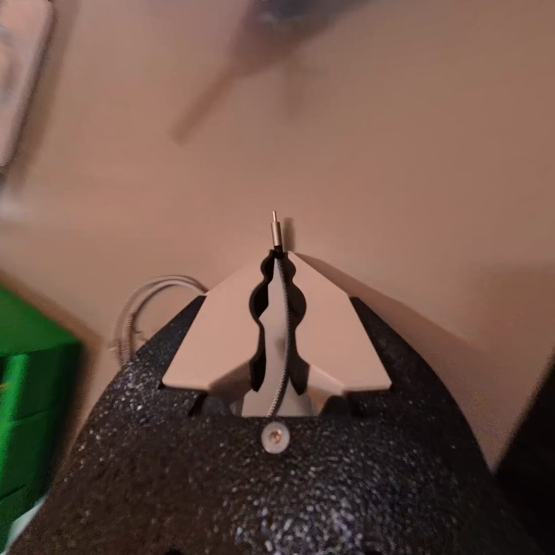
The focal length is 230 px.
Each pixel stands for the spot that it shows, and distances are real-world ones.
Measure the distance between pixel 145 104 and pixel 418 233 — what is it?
0.266 m

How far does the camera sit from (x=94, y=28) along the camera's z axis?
10.35 inches

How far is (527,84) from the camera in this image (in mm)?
115

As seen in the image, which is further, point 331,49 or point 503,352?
point 331,49

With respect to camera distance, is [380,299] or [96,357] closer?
[380,299]

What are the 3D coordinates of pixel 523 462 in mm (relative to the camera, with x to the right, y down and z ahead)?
(111, 84, 105)

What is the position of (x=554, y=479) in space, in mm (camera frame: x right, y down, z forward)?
(120, 87, 101)

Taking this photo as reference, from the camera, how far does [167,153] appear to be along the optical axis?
20.7 centimetres

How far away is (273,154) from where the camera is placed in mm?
167

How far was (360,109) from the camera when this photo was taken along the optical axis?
14.6cm

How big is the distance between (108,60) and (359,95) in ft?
0.922

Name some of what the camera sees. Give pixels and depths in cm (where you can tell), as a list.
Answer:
- grey braided cable (288,315)
- tan table (360,150): 14.4 cm

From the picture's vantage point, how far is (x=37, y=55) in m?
0.303

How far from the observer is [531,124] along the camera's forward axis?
0.113 metres

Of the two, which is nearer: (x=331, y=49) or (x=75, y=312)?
(x=331, y=49)

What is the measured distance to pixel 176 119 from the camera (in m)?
0.206

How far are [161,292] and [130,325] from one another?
1.86 inches

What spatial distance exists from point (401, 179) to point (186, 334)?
13.9 cm
